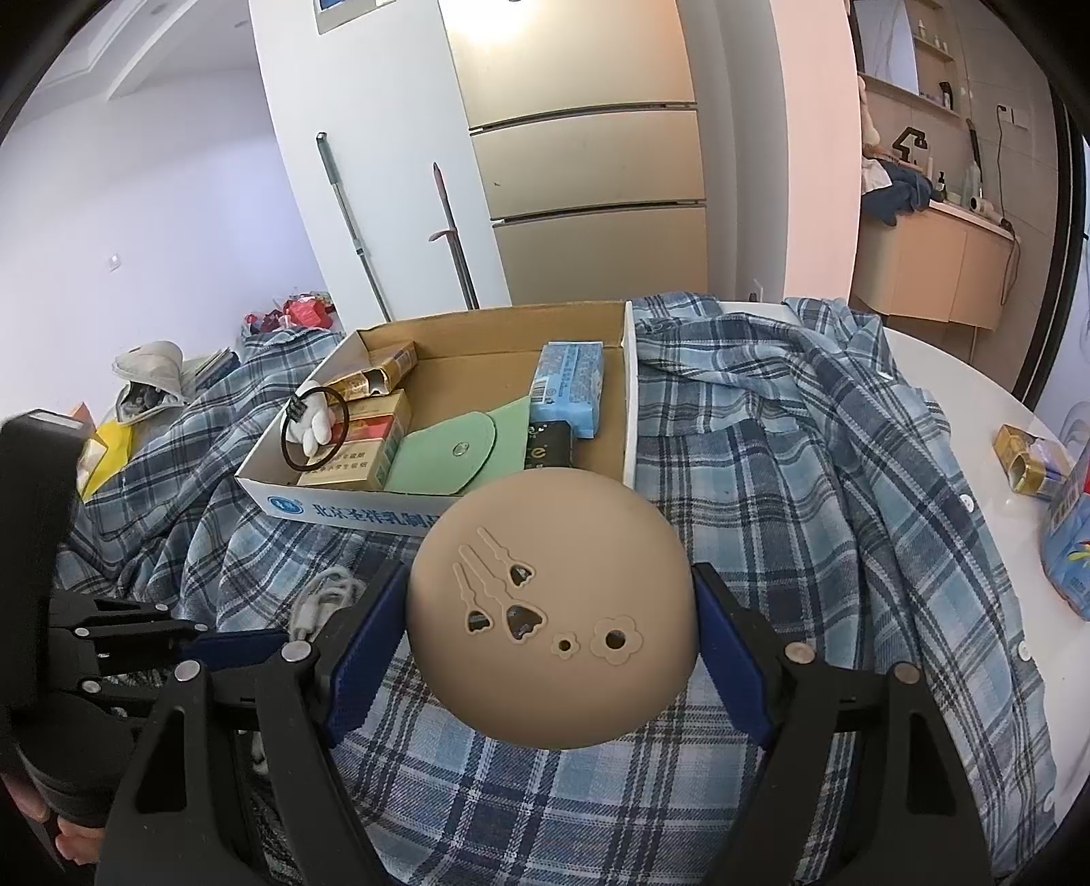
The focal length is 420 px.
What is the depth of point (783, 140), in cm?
71.4
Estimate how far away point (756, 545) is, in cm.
17.8
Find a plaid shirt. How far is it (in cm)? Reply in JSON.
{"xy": [796, 465], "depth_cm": 20.4}
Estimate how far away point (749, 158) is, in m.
0.96
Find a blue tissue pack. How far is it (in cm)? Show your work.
Position in the image: (565, 392)
Edge pixels: (531, 385), (601, 391)
Apparent span = √((601 − 531)² + (391 − 385)²) = 70 px
Real span ≈ 4.3 cm
Depth = focal length × real span ÷ apparent span = 420 × 4.3 ÷ 70 = 25.8 cm
